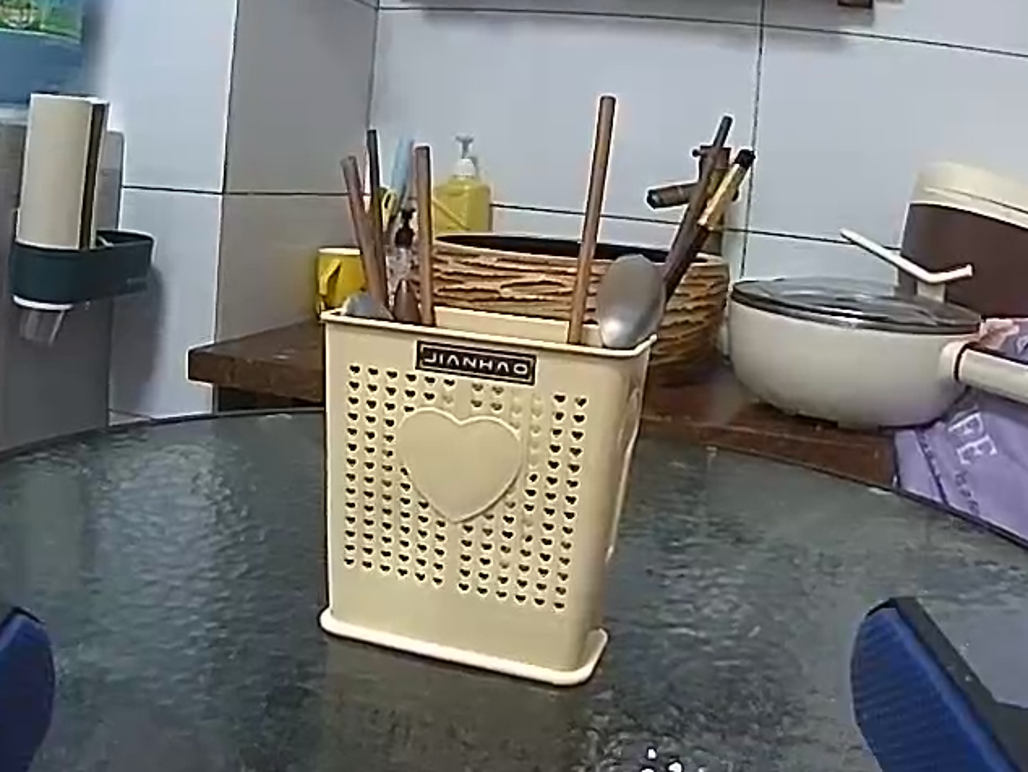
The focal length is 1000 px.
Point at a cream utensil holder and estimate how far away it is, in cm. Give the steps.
Location: (479, 437)
Edges: (328, 467), (618, 511)
Apparent size = √((618 - 328)² + (511 - 467)²) = 293 px
True size ≈ 13.5 cm
Depth = focal length × true size / apparent size = 1000 × 13.5 / 293 = 46.1 cm
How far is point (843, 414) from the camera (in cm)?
95.6
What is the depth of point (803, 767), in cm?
36.5
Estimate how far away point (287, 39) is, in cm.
130.2
